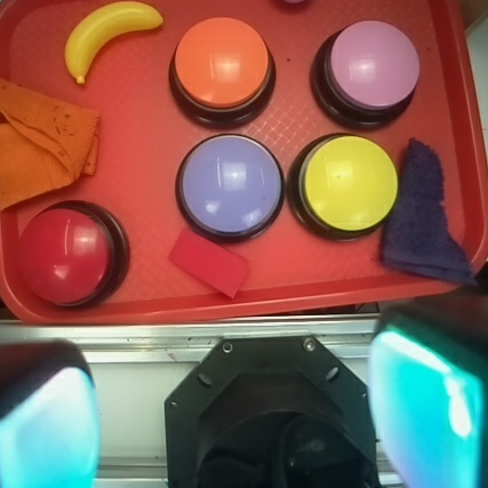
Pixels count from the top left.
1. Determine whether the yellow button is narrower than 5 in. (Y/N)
Y.
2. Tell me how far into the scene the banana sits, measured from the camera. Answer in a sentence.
It's about 11.7 in away.
